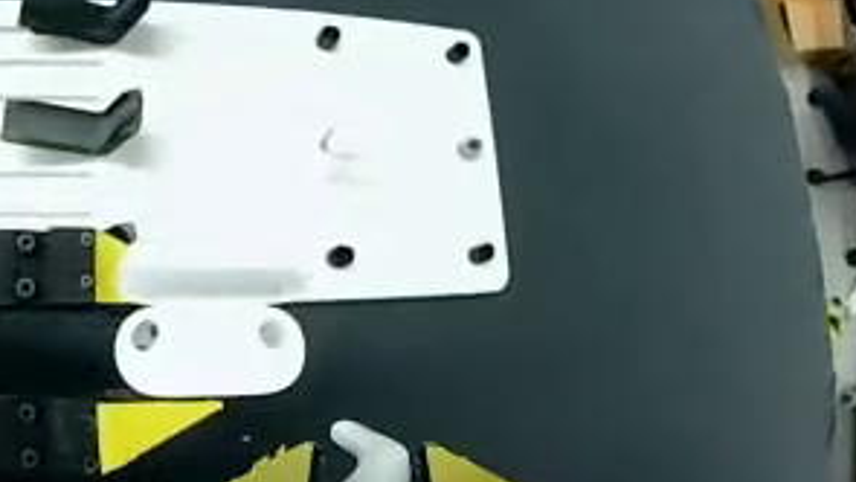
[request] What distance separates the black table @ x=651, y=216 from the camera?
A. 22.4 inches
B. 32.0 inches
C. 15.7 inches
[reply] C.
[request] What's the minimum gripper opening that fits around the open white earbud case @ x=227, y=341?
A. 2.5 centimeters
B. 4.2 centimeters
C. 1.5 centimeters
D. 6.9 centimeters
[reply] A.
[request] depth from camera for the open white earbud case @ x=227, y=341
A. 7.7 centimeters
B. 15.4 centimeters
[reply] B.
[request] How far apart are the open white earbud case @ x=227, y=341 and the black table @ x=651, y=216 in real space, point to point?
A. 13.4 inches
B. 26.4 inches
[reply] A.
